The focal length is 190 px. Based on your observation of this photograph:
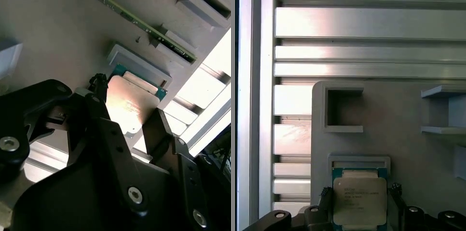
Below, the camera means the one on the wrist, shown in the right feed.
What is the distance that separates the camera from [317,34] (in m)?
0.20

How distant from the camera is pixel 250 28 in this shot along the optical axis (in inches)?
7.58

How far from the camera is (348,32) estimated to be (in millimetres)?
195

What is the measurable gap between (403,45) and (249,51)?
157 millimetres

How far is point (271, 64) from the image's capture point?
0.19m

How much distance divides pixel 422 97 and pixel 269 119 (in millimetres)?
155

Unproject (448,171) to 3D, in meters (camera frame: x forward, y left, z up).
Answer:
(0.189, -0.098, -0.056)

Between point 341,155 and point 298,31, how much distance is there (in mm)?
133

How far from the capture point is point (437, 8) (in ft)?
0.65

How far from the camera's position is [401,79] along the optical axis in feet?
0.65

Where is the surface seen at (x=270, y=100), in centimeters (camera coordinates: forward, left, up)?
(19.3, 8.2, 1.5)

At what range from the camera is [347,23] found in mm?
196

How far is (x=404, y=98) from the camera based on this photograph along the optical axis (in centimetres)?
19.0

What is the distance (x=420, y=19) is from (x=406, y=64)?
0.05 m

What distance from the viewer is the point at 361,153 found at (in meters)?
0.19

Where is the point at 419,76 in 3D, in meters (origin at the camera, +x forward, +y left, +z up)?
(0.196, -0.071, 0.040)

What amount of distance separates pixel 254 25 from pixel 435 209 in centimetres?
26.1

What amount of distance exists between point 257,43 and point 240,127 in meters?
0.09
